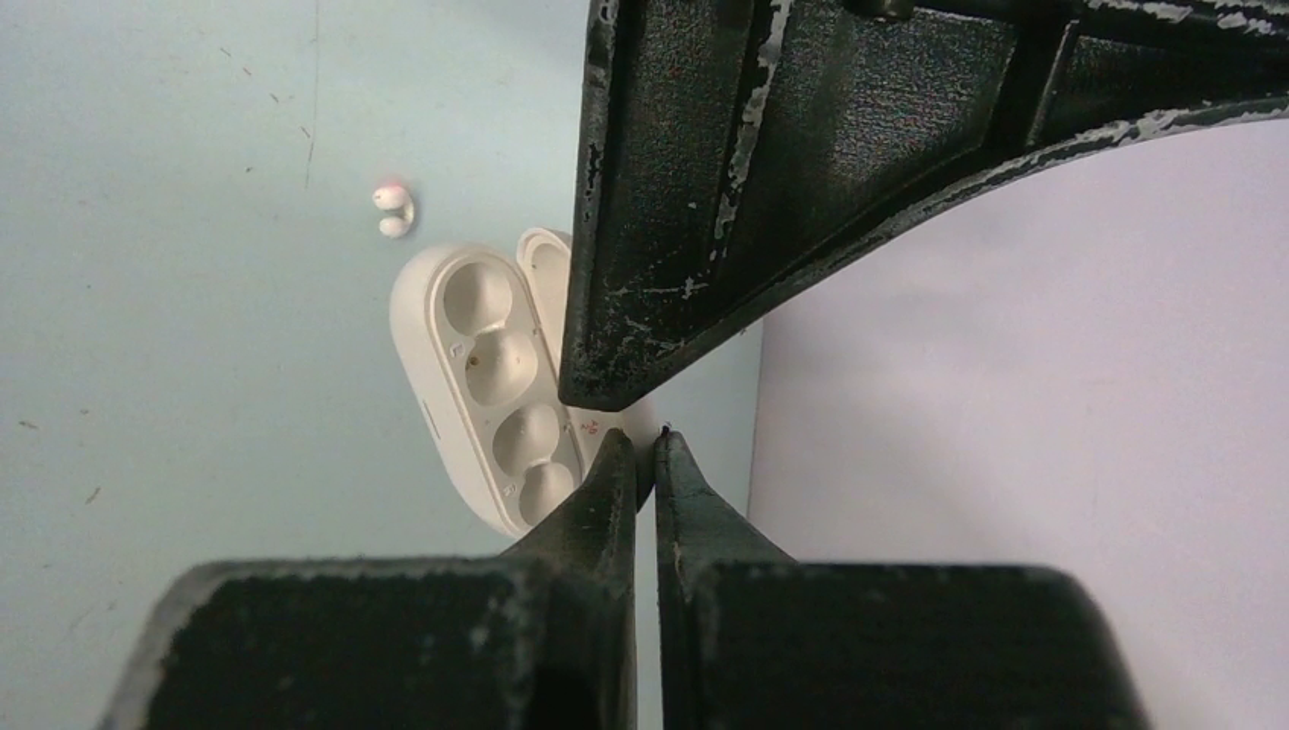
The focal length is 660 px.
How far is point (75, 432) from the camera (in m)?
0.273
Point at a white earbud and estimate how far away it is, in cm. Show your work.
Location: (391, 198)
Opposite edges: (390, 186), (401, 236)
Apparent span = √((401 - 390)² + (236 - 186)²) = 51 px
Physical span ≈ 2.7 cm
Distance from the camera = focal length × physical span / apparent span = 660 × 2.7 / 51 = 34.9 cm
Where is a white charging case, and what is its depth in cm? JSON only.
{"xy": [476, 303], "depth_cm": 12.7}
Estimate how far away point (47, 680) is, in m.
0.269
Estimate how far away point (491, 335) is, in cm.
12.9
